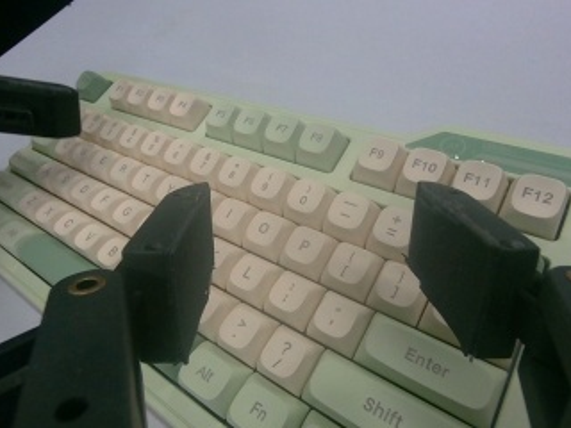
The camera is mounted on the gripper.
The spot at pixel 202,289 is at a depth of 9.1 cm.
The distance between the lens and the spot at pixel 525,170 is 14.1 cm.
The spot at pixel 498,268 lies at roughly 6.7 cm from the camera.
